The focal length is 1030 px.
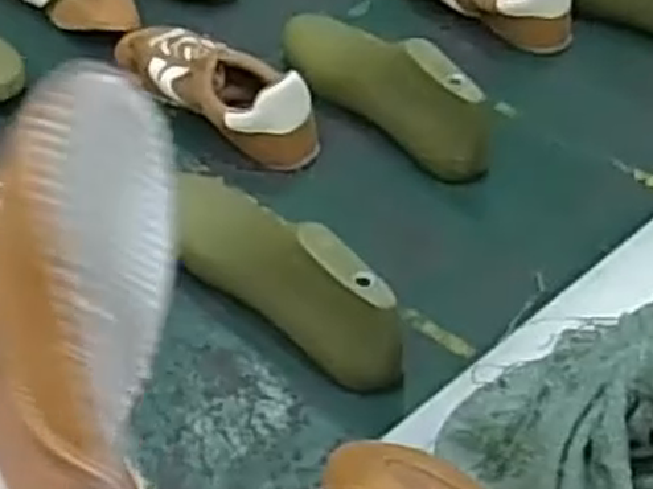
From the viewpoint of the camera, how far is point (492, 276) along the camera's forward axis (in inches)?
34.37

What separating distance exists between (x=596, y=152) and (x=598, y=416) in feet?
1.382

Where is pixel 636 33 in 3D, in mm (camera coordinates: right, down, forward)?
(319, -219, 1140)

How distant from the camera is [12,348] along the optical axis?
24.9 cm

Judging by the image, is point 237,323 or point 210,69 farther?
point 210,69

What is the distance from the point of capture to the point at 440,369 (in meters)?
0.802

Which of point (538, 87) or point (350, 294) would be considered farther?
point (538, 87)

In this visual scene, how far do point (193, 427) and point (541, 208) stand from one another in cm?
37.9

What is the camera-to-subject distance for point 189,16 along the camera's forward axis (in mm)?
1180

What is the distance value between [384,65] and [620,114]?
0.781 ft

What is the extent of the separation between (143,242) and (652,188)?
73.9 cm

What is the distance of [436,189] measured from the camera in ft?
3.133

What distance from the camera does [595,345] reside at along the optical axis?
0.648 m

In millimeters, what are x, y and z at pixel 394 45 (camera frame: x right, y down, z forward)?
(60, -180, 958)

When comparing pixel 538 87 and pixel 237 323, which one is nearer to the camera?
pixel 237 323

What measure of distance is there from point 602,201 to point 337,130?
244 mm

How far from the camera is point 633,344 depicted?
63.8 cm

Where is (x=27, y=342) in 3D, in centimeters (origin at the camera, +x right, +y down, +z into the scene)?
(-7.3, 2.4, 24.5)

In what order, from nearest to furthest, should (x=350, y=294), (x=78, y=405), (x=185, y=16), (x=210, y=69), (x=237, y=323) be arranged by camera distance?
(x=78, y=405) < (x=350, y=294) < (x=237, y=323) < (x=210, y=69) < (x=185, y=16)

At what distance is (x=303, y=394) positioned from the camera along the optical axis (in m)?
0.774

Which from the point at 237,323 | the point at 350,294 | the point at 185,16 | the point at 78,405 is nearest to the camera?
the point at 78,405

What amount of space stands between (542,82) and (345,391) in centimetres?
45.5

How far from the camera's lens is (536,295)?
85.3 centimetres
